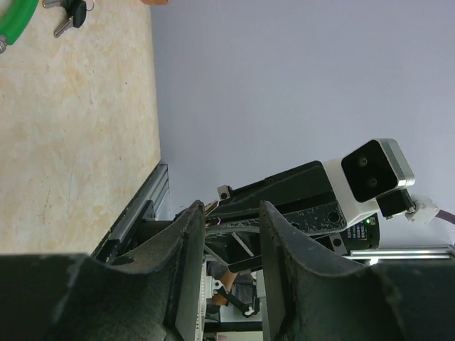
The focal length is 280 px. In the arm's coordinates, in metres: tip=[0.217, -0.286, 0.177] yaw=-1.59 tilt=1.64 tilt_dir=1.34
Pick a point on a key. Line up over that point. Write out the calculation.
Key: pixel (76, 12)
Spot straight below the gripper: left of the image
Error right in the image: about -0.236 m (as if seen from straight overhead; perspective puts the point's pixel right of the landing spot)
Error up in the image: about 0.030 m
Image right, in the arm's axes = (cos(yaw), sin(yaw)) = (cos(-1.59), sin(-1.59)) = (-0.019, -1.000)
Image up, in the arm's axes = (-sin(yaw), cos(yaw)) = (1.000, -0.019)
Move = error right * image right + error up * image up = -0.236 * (-0.019, -1.000) + 0.030 * (1.000, -0.019) = (0.034, 0.235) m
New position = tip + move = (0.217, -0.286) + (0.034, 0.235) = (0.251, -0.051) m
Distance to move = sqrt(0.034^2 + 0.235^2) = 0.237 m
Already lined up (within 0.02 m)? 0.237 >= 0.02, so no
